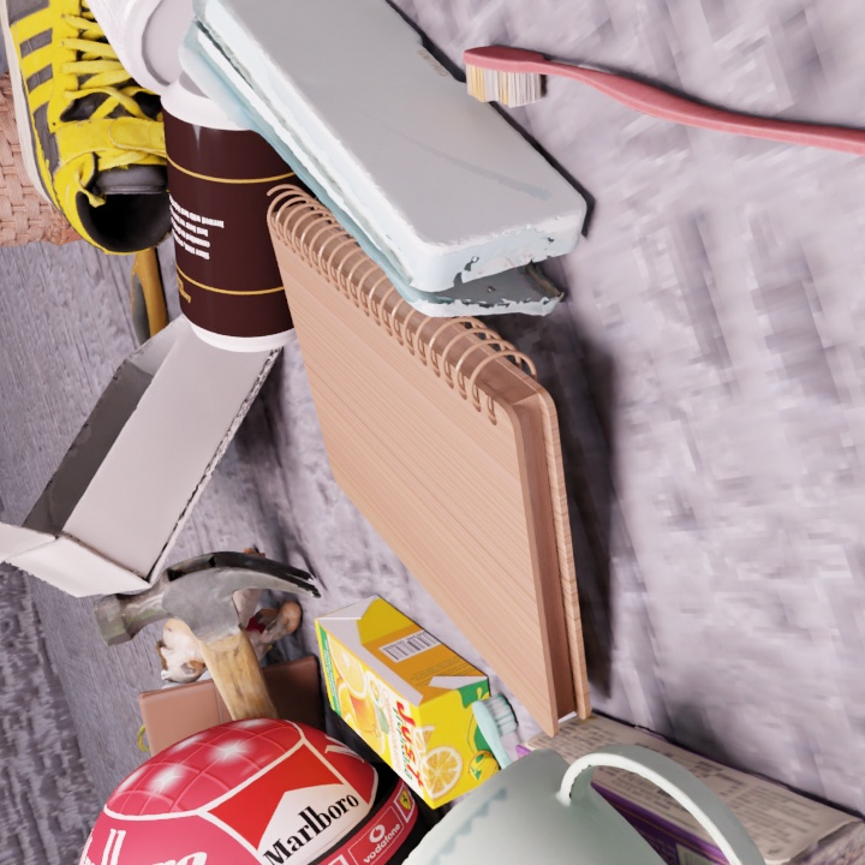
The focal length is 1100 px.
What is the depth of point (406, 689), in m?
0.56
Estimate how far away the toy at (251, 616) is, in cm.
77.5
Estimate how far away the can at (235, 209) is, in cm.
53.8
